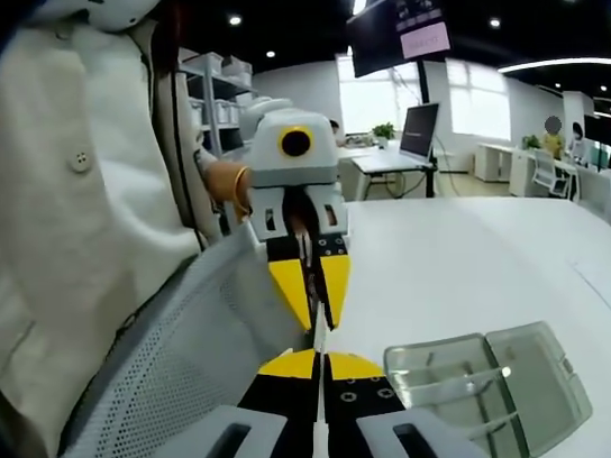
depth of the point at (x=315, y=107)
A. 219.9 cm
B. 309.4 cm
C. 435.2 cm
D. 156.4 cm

C

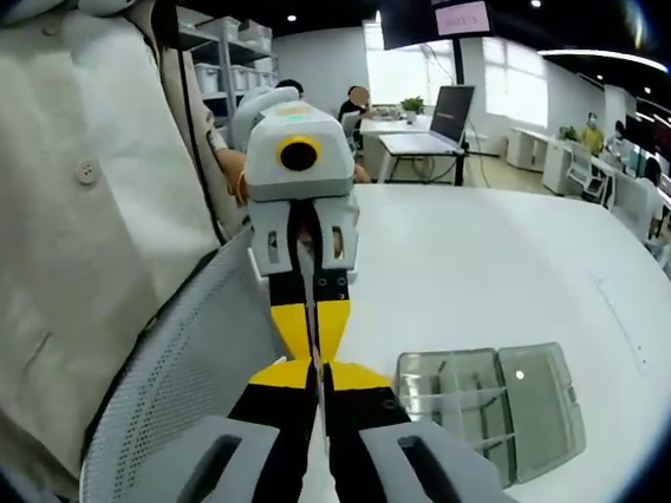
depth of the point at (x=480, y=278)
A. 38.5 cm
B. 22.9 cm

A

